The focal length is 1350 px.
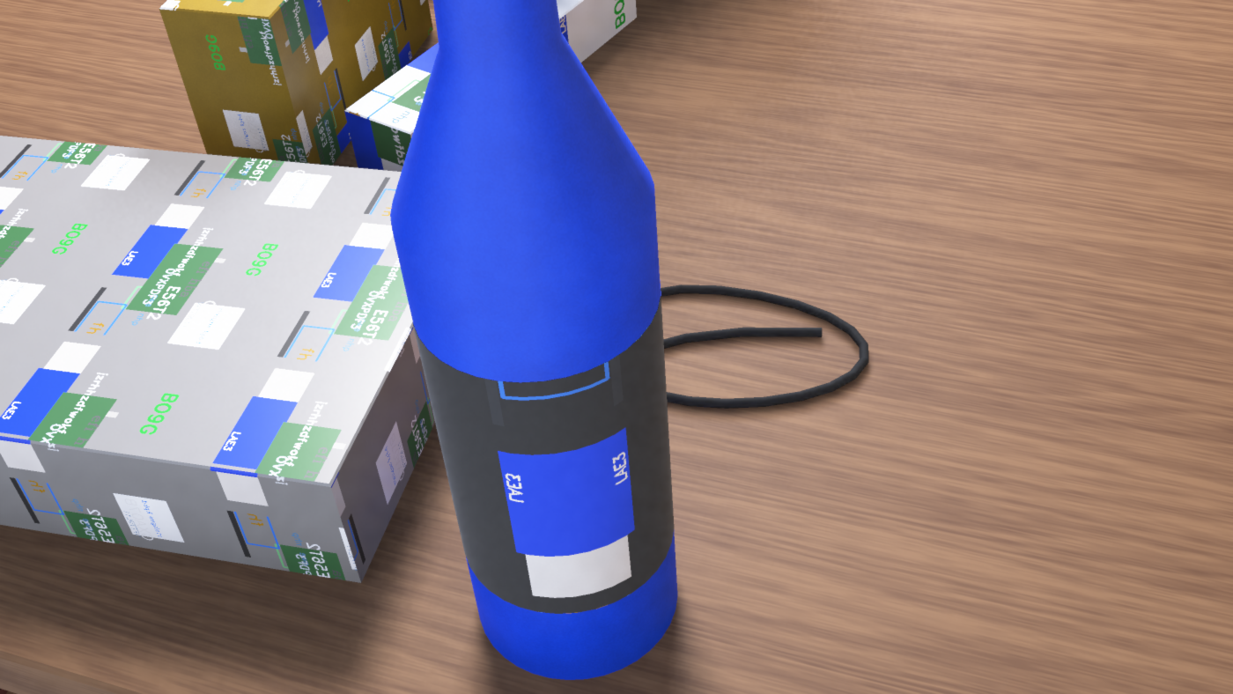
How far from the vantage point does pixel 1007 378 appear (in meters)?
0.580

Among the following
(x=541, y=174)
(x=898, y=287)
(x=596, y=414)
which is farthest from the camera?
(x=898, y=287)

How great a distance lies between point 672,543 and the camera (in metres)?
0.479

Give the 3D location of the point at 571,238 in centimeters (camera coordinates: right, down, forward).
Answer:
(-1.2, -2.9, 35.6)

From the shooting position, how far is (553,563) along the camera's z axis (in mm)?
438

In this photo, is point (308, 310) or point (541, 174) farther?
point (308, 310)

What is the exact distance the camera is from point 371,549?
0.527 m

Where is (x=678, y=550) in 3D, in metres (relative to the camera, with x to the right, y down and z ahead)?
(0.024, 0.079, 0.524)

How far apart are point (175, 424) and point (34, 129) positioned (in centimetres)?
35.3

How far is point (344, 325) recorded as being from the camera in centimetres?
54.6

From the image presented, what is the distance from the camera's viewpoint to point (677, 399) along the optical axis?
0.579 meters

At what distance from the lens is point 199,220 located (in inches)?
23.82

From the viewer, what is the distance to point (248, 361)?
53.4 centimetres

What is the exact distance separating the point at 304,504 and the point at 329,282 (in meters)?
0.112

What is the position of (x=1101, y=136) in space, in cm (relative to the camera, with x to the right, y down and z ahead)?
(25.4, -11.0, 70.5)

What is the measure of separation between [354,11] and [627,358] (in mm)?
412

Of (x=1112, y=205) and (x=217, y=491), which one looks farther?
(x=1112, y=205)

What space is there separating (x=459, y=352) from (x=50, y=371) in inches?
9.41

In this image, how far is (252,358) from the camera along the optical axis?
53.5cm

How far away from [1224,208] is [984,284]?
13.4 cm

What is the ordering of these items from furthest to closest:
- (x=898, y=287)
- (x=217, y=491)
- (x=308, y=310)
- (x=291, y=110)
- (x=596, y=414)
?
(x=291, y=110) > (x=898, y=287) > (x=308, y=310) > (x=217, y=491) > (x=596, y=414)

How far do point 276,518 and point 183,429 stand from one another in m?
0.049

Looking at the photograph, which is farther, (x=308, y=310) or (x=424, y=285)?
(x=308, y=310)
